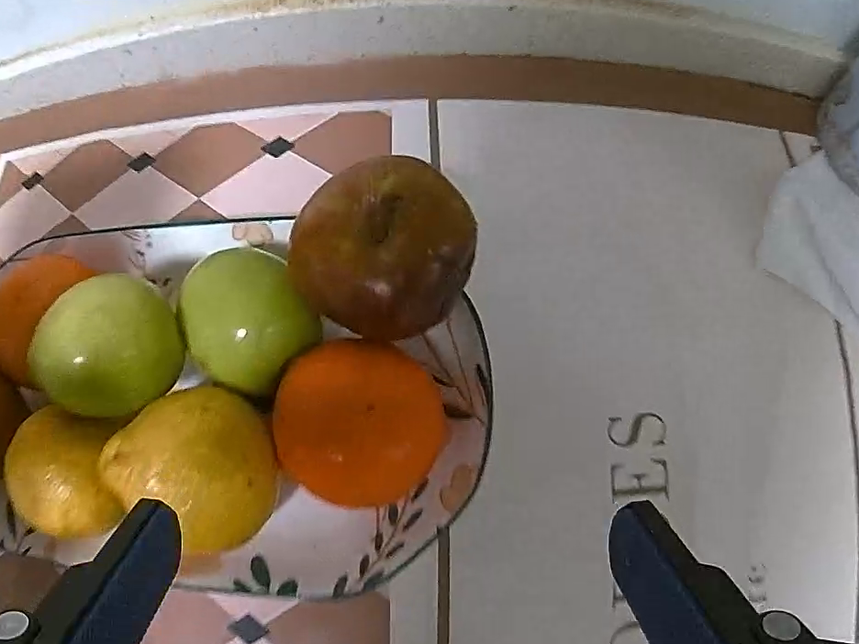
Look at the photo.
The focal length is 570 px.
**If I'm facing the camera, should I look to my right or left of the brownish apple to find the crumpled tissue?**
left

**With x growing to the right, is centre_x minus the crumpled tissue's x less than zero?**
yes

